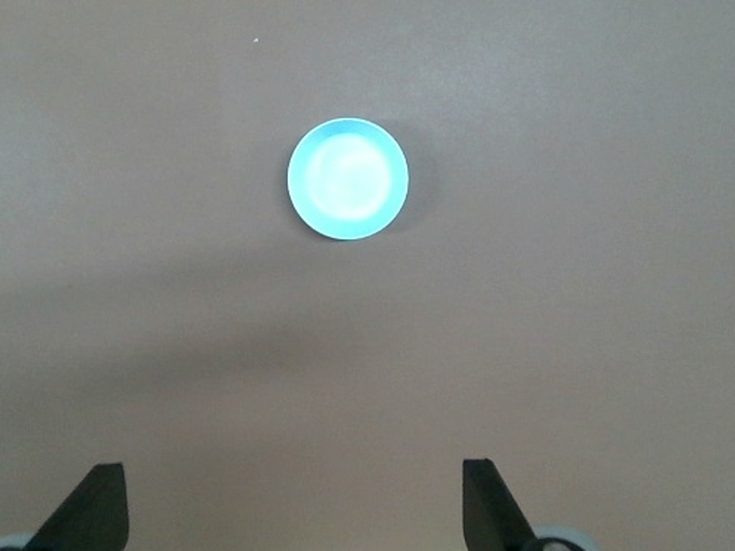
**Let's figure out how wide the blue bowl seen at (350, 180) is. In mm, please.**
~126 millimeters

